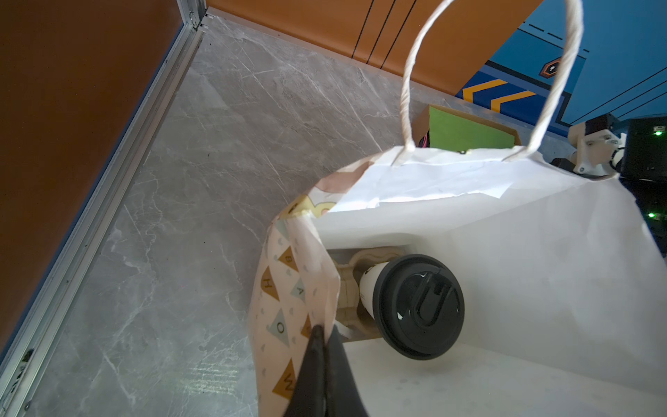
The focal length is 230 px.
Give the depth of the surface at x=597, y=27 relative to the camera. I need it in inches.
16.8 in
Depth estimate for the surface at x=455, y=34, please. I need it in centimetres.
47.0 cm
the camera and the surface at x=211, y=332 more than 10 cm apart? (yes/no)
yes
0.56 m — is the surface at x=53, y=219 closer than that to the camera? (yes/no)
yes
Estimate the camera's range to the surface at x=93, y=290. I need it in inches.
10.6 in
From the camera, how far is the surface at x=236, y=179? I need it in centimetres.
35.6 cm
